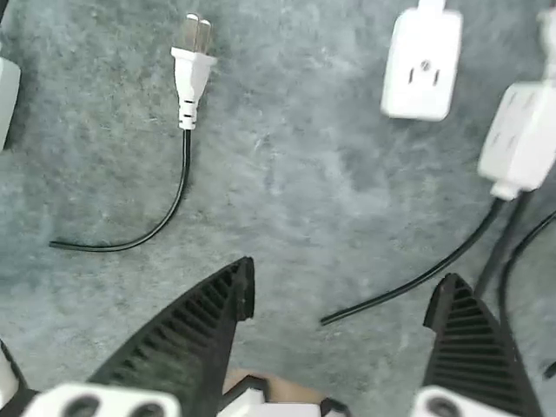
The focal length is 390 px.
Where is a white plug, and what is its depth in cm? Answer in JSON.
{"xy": [426, 48], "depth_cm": 18.4}
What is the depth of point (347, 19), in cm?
19.9
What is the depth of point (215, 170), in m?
0.22
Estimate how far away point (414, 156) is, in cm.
21.3
